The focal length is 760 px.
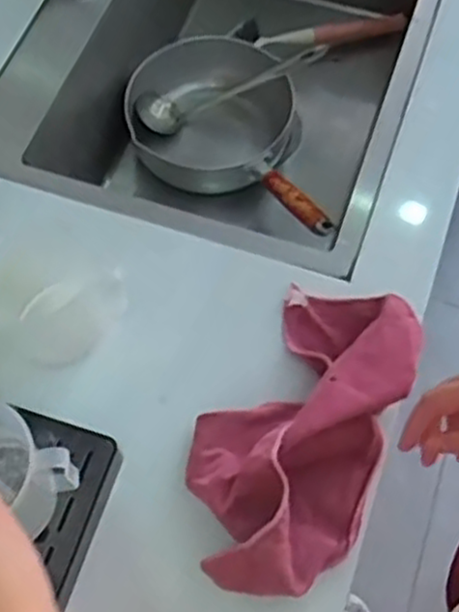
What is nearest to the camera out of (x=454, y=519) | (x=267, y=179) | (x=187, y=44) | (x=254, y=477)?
(x=254, y=477)

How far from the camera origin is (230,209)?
1.04 meters

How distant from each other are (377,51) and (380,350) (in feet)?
2.11

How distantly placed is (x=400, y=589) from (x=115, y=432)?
102.8 centimetres

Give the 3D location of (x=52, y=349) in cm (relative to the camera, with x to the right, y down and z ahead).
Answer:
(-16.2, 4.0, 68.9)

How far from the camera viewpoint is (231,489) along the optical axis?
0.60 metres

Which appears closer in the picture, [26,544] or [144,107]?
[26,544]

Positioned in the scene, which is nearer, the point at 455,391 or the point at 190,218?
the point at 455,391

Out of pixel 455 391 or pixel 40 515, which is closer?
pixel 455 391

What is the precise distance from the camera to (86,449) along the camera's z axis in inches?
25.14

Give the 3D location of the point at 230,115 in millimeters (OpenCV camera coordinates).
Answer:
(1, -280, 1106)

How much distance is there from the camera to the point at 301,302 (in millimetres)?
720

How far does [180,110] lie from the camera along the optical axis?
1099 mm

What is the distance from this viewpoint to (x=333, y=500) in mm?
644

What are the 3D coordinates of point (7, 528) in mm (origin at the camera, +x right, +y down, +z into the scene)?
(-90, 90, 306)

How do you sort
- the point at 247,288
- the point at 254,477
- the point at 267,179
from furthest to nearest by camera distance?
the point at 267,179 → the point at 247,288 → the point at 254,477

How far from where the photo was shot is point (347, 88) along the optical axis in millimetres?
1145

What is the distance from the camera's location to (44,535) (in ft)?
1.99

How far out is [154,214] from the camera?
78.8 centimetres

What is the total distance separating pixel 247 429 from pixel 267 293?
163 millimetres

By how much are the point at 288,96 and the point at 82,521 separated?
688 mm

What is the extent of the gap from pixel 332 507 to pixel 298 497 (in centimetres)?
3.0

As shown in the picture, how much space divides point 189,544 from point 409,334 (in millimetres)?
273
